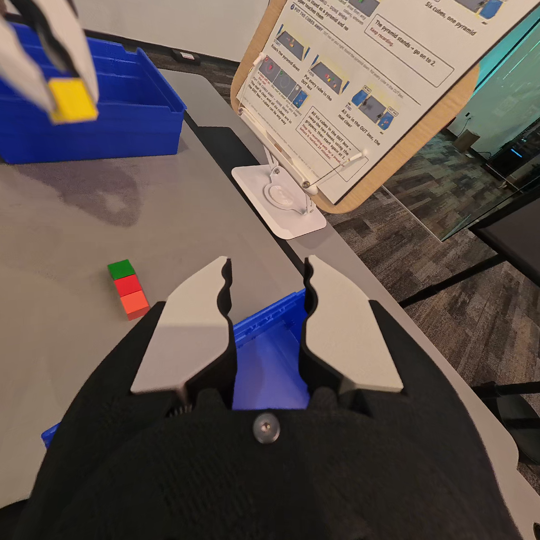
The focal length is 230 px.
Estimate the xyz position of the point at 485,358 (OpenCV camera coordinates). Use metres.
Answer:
(1.535, 0.628, 1.613)

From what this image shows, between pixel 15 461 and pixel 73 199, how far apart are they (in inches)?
12.99

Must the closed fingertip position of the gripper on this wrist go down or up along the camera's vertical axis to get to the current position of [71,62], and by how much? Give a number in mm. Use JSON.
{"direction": "up", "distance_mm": 162}

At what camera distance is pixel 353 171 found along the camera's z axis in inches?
13.12

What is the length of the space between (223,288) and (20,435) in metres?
0.28

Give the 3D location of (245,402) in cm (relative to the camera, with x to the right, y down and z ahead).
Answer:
(-3.2, 17.1, 29.3)

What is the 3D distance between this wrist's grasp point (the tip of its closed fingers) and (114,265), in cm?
25.8

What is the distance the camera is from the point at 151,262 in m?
0.35

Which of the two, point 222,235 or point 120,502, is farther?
point 222,235

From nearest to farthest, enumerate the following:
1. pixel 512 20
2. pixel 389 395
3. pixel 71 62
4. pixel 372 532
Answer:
pixel 372 532 < pixel 389 395 < pixel 71 62 < pixel 512 20

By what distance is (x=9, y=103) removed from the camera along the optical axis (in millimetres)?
288

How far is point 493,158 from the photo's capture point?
4826mm

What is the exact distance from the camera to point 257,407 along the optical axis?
0.29 meters

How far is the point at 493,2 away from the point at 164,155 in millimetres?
520

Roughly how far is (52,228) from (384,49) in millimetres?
509

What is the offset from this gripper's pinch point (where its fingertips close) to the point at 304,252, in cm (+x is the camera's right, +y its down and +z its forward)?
(7.5, -3.0, 33.5)

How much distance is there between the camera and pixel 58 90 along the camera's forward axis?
0.584 feet

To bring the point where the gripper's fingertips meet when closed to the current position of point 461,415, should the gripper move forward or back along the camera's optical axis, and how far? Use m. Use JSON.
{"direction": "back", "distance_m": 0.089}

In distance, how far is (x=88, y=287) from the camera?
29.9 centimetres

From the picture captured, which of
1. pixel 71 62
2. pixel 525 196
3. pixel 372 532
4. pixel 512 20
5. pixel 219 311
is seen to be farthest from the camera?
pixel 525 196

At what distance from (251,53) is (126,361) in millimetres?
522

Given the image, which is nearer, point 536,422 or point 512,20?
point 512,20

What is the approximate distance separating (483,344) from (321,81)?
219.5 centimetres

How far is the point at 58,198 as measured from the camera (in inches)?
13.70

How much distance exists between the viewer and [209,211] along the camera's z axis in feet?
1.46

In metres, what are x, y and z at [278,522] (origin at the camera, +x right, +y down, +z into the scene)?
(0.001, 0.043, 0.038)
